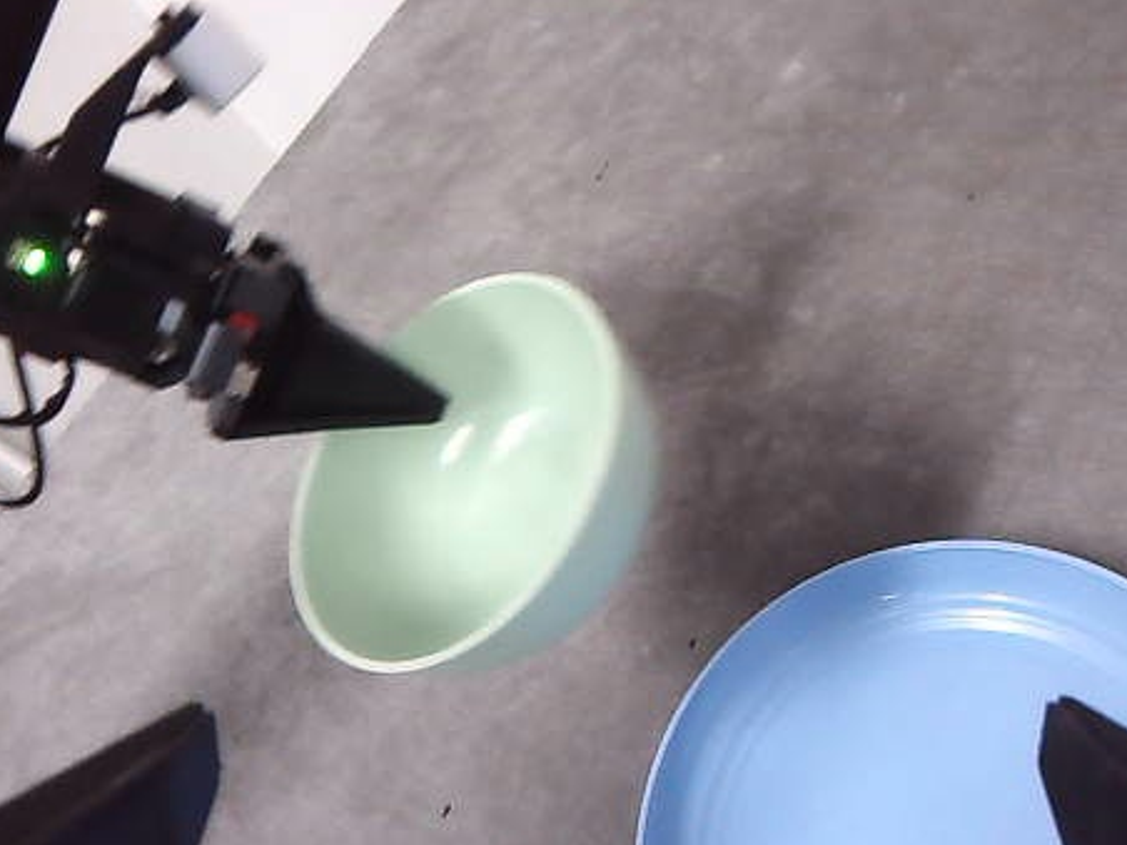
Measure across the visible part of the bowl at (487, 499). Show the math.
True size ≈ 13.6 cm
Opposite edges: (355, 667), (605, 319)
Apparent size = sqrt((605 - 355)^2 + (667 - 319)^2) = 428 px
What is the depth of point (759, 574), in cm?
44.8
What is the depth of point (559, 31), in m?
0.774
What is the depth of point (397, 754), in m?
0.485
